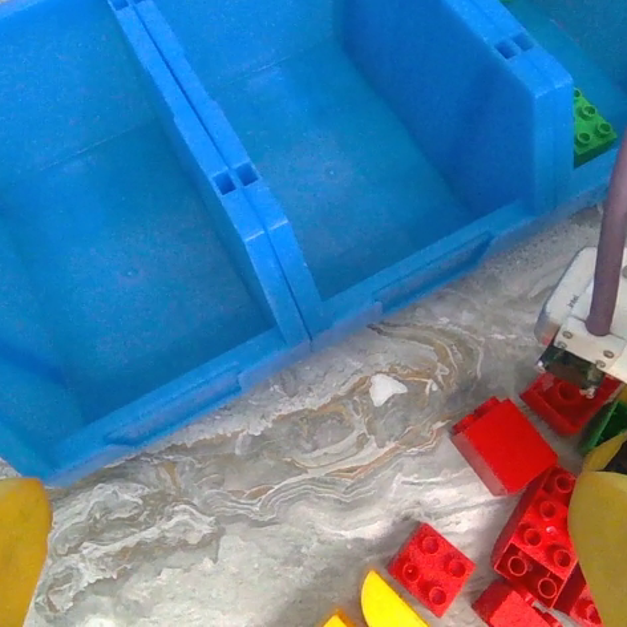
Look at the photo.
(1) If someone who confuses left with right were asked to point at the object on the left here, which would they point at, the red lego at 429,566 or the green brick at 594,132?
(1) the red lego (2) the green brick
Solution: (2)
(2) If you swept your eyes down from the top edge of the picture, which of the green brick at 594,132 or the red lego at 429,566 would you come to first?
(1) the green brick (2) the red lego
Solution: (1)
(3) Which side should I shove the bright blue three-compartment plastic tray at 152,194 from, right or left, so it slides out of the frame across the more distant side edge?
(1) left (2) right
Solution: (1)
